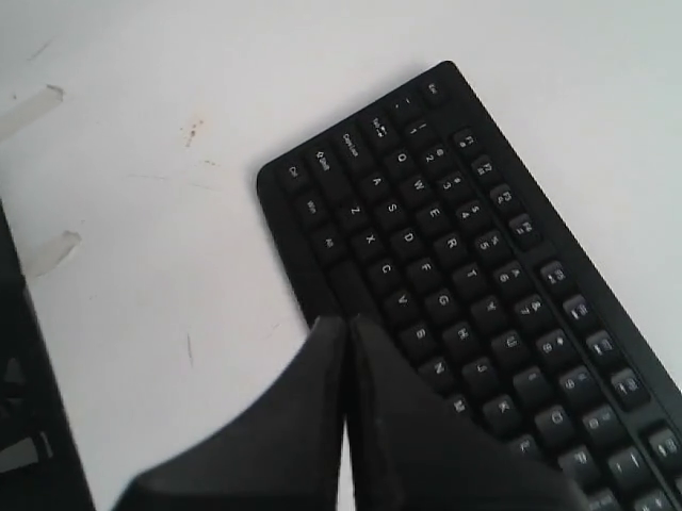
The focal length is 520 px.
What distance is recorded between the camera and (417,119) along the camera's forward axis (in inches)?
12.07

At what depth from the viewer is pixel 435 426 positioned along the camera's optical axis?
0.232 feet

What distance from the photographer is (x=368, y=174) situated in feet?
0.998

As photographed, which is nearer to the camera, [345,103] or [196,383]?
[196,383]

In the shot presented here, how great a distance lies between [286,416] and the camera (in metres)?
0.073

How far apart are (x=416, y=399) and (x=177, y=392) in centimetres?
25.8

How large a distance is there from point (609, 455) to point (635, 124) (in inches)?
7.07

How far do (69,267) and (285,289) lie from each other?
144mm

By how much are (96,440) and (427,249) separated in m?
0.219

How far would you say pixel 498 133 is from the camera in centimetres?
29.7

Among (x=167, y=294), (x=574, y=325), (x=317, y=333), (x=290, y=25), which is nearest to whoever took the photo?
(x=317, y=333)

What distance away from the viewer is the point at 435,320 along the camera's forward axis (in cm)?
27.4

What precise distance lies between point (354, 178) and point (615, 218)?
0.144m

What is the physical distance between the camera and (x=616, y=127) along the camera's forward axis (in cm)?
30.2

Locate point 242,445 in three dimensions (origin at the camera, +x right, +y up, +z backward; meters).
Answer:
(-0.012, -0.026, -0.064)

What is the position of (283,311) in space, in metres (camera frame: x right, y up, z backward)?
(-0.033, -0.045, -0.308)

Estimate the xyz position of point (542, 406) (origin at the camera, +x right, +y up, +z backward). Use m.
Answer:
(0.097, -0.082, -0.253)

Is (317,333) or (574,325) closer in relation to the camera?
(317,333)

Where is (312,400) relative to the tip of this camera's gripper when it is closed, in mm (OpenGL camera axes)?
(-6, 9, 42)

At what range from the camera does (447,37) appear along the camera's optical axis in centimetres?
33.9

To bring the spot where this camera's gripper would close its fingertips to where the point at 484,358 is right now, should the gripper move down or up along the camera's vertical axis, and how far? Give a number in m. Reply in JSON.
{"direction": "down", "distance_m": 0.028}

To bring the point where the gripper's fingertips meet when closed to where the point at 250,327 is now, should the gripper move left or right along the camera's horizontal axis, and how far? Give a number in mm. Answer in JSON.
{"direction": "left", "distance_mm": 54}

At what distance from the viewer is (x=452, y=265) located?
280 mm

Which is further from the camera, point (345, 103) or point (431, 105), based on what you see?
point (345, 103)

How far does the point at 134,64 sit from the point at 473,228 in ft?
0.870

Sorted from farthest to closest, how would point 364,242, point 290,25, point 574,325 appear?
point 290,25
point 364,242
point 574,325

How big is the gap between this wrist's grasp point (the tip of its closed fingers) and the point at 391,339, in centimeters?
16.2
